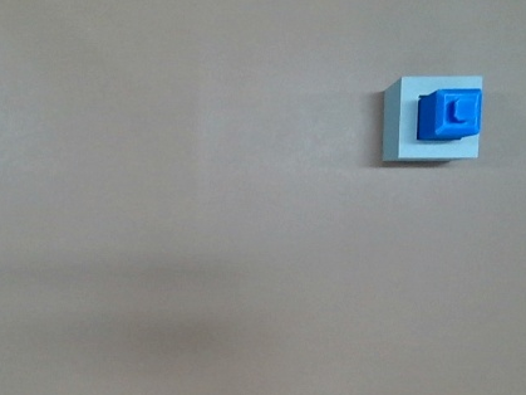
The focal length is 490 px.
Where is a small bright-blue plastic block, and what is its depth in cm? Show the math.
Position in the image: (448, 113)
Opposite edges: (418, 114), (480, 114)
Span in the image = 480 - 418 = 62 px
Physical span ≈ 6.4 cm
Depth = focal length · physical span / span in the image = 490 · 6.4 / 62 = 50.6 cm
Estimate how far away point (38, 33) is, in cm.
63.1
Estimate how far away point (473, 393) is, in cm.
65.9
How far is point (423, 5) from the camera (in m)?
0.60
